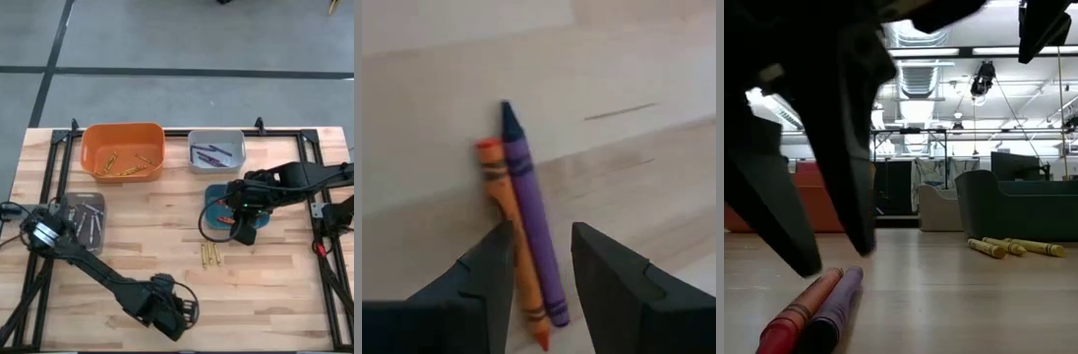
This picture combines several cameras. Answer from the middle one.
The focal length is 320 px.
State the distance between the gripper fingertips and the purple crayon at (531, 202). (in centimeters)

about 1.3 cm

How far in front of the tool tip does the orange crayon at (508, 202) sit along the approach axis, ignoring sideways offset in centimeters?

about 0.6 cm

To line the hand up with the orange crayon at (508, 202), how far left or right, and how far up or down in centimeters?

1.2 cm left; 1.0 cm up

